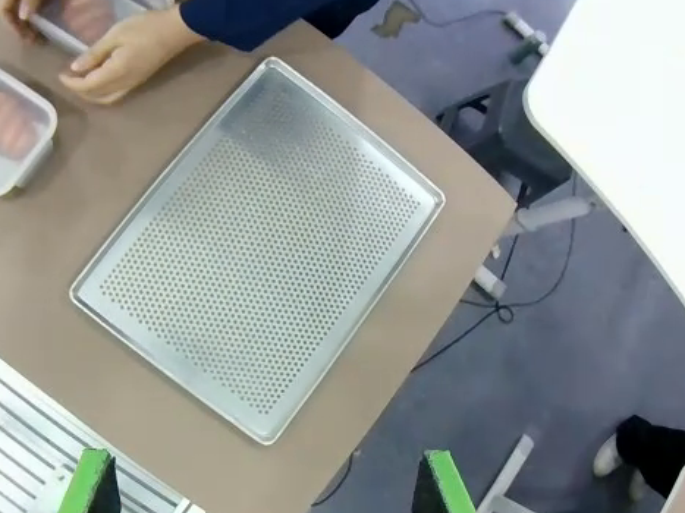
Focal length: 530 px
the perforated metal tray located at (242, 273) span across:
31 centimeters.
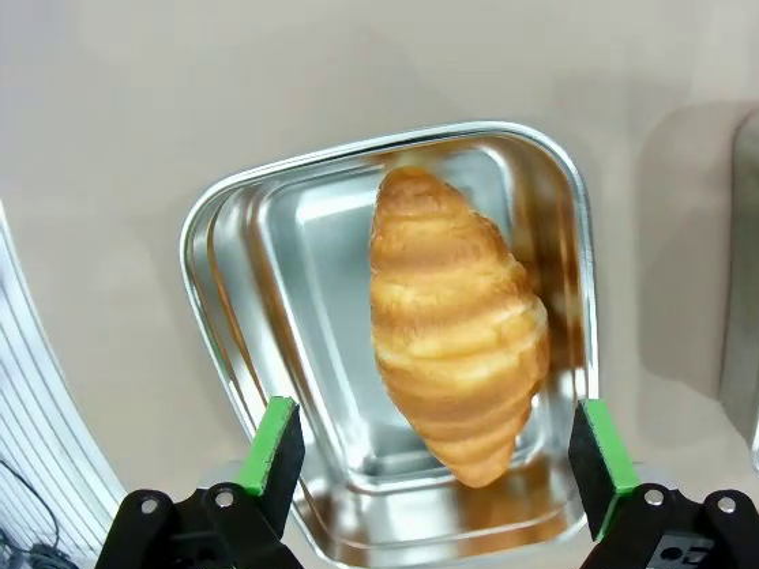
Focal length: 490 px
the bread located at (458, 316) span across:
6 centimeters.
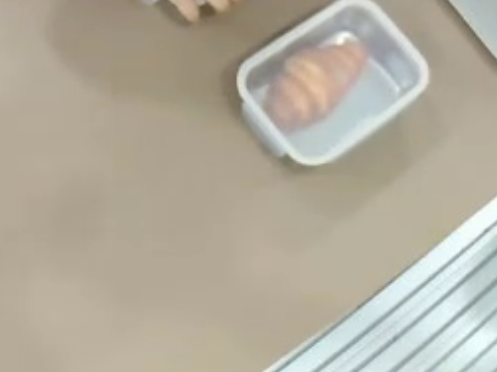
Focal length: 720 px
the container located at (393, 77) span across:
14 centimeters.
